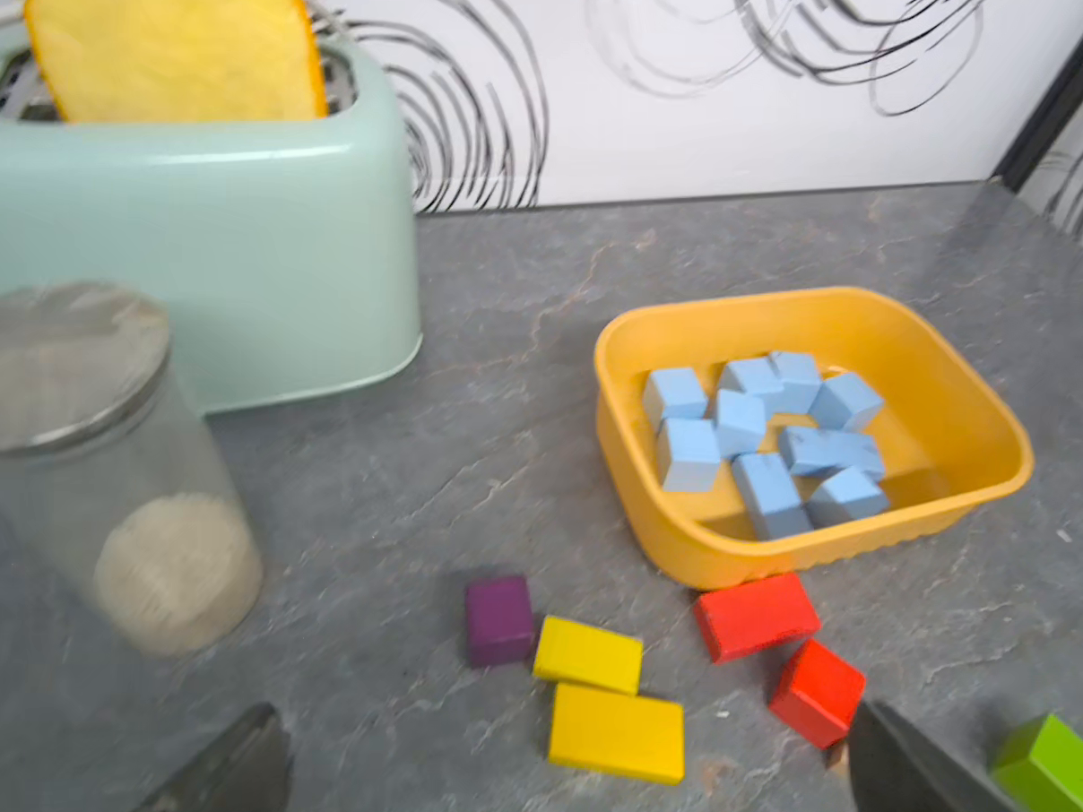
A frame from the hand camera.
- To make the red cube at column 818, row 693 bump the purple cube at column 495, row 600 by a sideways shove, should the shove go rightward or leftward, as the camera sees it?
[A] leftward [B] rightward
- [A] leftward
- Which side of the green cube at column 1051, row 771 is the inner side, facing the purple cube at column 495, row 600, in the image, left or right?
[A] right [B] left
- [B] left
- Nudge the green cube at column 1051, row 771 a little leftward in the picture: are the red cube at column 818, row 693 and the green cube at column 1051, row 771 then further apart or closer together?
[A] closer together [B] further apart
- [A] closer together
